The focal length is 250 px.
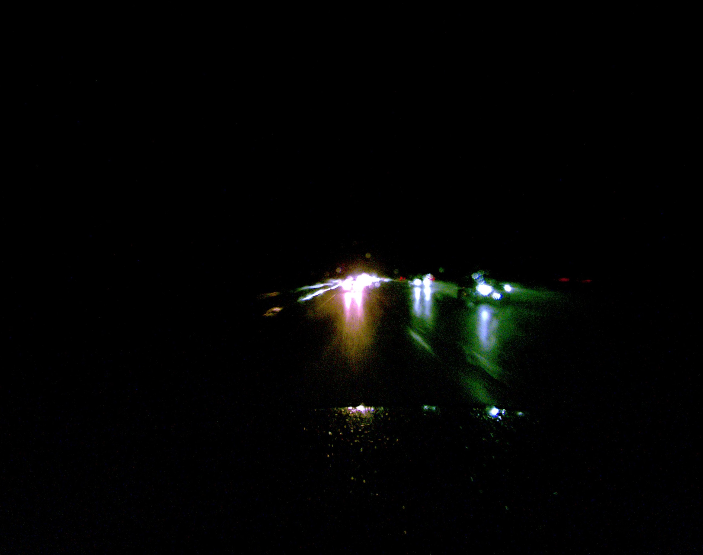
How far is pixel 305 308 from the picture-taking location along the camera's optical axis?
14.1 meters

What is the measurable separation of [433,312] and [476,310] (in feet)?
6.31

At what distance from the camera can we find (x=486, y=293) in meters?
15.1

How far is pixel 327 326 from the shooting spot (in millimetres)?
8721

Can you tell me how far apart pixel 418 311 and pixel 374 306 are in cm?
313

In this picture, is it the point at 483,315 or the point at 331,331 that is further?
the point at 483,315

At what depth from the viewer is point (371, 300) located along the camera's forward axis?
17.4 m

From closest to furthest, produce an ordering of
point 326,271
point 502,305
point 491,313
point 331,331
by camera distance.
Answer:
point 331,331 → point 491,313 → point 502,305 → point 326,271

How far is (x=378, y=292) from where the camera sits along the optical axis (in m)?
25.9

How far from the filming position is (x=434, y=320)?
9.09 m

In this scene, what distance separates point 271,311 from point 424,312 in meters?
7.97

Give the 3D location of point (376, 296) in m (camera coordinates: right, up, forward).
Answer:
(1.99, -1.41, 21.08)

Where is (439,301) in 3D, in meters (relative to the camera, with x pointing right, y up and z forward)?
(5.49, -1.32, 15.63)

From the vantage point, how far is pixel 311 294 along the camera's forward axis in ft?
84.3

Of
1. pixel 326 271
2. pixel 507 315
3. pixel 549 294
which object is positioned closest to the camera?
pixel 507 315

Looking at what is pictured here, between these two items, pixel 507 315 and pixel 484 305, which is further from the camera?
pixel 484 305

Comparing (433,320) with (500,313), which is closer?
(433,320)

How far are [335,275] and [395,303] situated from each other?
201ft

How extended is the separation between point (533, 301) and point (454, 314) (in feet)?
22.6

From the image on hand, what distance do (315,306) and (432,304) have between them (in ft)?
22.3

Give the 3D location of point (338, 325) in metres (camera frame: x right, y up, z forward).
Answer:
(-0.53, -1.60, 8.80)

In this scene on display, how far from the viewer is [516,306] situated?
12190 millimetres

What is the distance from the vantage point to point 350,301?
17.3 metres
